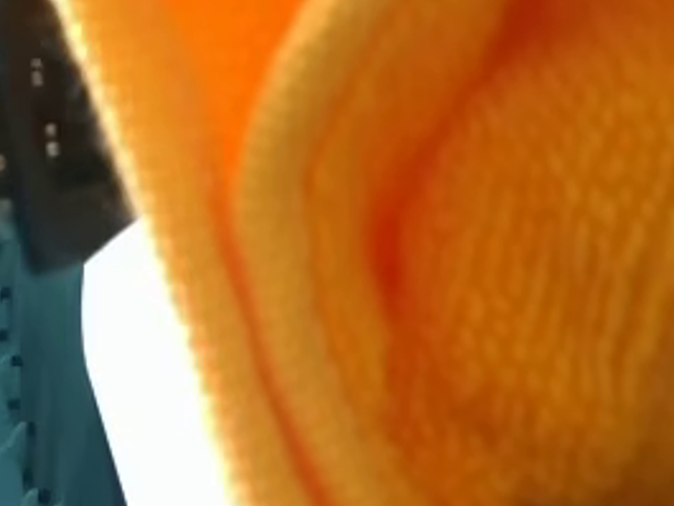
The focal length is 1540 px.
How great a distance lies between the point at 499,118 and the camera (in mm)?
104

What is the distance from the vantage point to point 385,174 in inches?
4.08

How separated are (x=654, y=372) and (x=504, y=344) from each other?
1.0cm

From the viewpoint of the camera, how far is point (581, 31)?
103 millimetres

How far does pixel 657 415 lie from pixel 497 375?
1.1cm

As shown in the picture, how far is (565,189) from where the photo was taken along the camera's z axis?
101mm

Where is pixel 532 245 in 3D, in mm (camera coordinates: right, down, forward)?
(13, 0, 101)

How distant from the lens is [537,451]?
0.101 meters

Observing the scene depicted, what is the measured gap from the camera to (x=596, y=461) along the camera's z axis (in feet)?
0.332

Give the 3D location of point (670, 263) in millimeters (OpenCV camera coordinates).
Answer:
(22, 1, 100)

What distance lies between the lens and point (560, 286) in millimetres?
101

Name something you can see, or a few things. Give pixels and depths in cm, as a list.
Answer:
- towel (642, 156): 10.0 cm

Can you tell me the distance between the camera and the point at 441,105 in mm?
104
